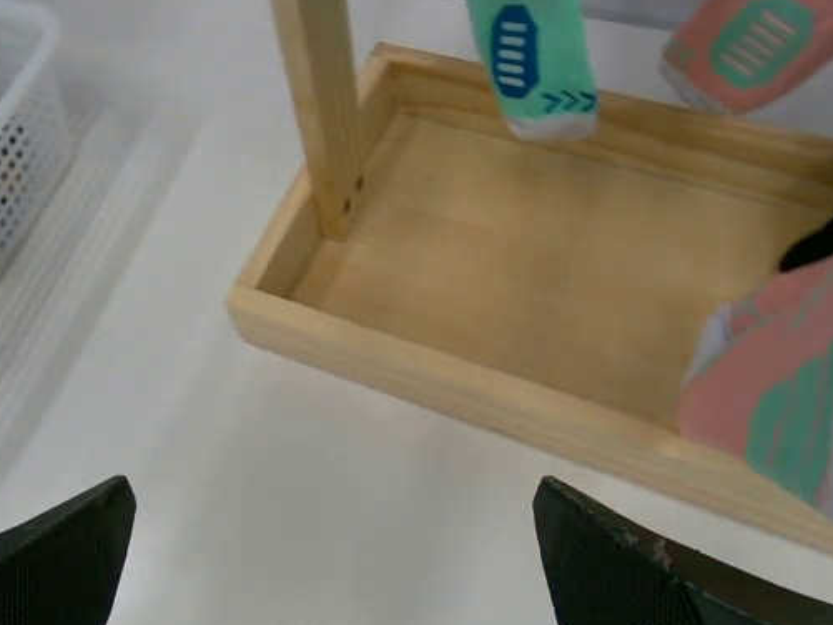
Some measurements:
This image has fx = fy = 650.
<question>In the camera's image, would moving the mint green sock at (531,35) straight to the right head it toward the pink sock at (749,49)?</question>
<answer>yes</answer>
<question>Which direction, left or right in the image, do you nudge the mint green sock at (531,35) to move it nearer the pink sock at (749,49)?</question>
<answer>right</answer>
